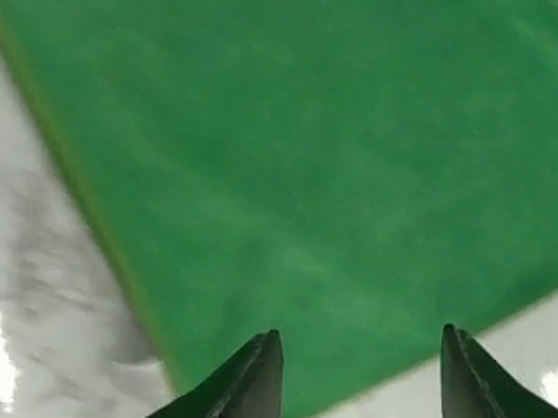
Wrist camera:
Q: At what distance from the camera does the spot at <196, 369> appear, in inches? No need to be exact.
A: 11 in
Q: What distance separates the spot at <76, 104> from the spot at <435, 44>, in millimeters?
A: 146 mm
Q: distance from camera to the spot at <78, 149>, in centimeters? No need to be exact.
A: 26 cm
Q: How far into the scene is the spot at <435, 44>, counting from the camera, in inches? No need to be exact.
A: 12 in
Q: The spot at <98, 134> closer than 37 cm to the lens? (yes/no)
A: yes
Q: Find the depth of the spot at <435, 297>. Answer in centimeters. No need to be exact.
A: 31 cm
